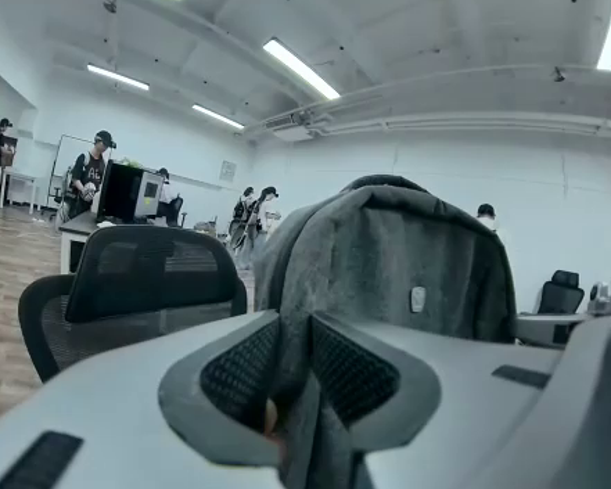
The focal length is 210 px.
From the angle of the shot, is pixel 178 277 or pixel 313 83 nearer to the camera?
pixel 178 277

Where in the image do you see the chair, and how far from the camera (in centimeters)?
(135, 284), 32.6 centimeters

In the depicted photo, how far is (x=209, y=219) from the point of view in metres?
5.38

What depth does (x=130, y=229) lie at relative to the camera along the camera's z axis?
32.2 cm

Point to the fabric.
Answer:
(298,383)

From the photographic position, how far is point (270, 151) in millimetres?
5280

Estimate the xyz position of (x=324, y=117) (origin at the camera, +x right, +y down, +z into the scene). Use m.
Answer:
(0.389, -2.322, 3.365)

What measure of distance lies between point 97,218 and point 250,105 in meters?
4.35

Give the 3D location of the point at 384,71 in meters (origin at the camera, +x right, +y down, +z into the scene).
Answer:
(1.312, -2.657, 2.492)

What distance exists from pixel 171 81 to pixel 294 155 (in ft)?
10.58

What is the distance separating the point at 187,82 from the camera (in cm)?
312.1

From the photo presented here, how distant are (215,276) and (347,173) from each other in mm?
3647

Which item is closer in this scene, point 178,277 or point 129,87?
point 178,277

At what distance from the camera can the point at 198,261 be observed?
43.5 centimetres

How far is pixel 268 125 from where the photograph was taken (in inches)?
162.45

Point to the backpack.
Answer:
(398,263)

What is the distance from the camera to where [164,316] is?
404 mm

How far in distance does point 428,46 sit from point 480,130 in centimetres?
138.9

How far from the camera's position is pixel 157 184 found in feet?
5.55

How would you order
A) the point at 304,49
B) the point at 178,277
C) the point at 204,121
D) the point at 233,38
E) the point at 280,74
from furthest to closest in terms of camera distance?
the point at 204,121, the point at 280,74, the point at 304,49, the point at 233,38, the point at 178,277
